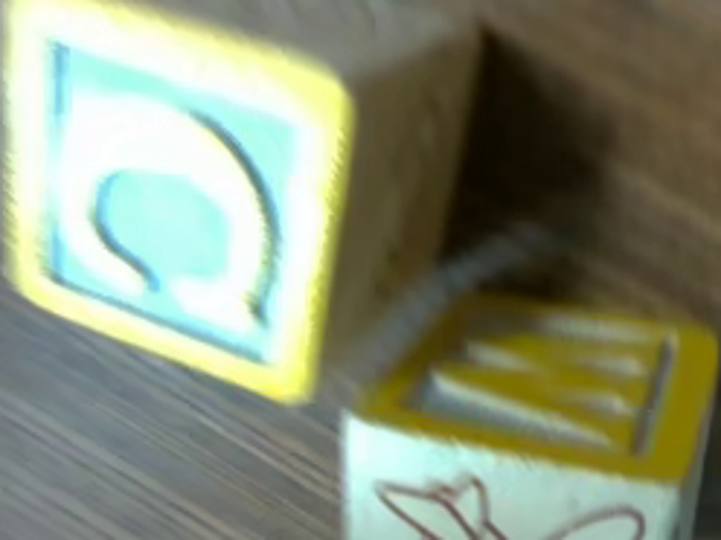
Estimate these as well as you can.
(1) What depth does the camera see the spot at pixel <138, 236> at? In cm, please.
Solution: 8.3 centimetres
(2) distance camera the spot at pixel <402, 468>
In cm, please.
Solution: 8.0 centimetres
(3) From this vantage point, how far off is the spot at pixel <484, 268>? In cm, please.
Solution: 10.4 centimetres
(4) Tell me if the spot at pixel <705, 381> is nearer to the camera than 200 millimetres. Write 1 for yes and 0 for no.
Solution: 1
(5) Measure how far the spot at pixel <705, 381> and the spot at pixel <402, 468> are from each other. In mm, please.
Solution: 30 millimetres
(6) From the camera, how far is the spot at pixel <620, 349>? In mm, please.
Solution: 90 millimetres
